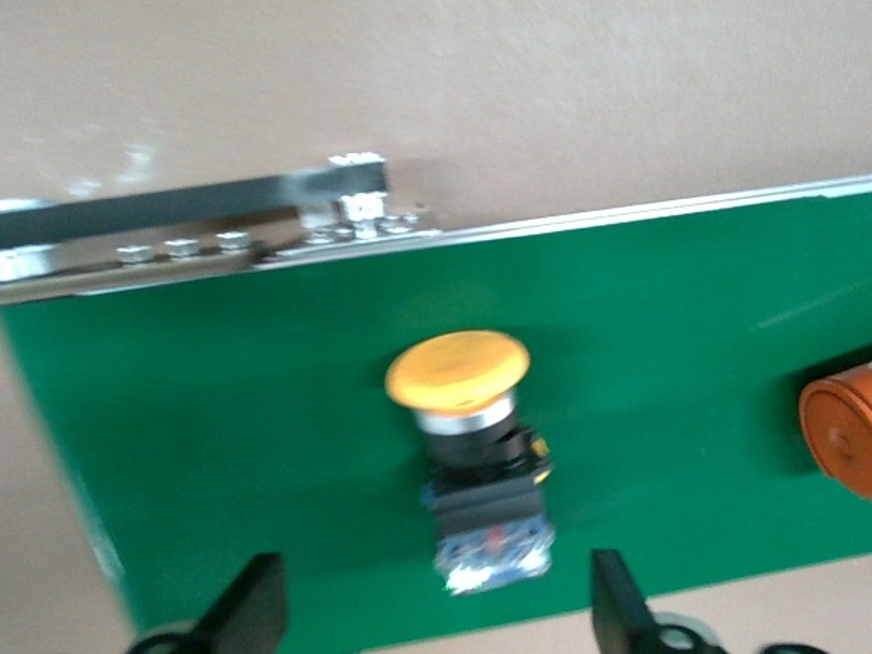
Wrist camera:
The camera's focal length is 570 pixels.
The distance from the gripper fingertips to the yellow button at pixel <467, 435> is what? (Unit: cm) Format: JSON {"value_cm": 3.9}
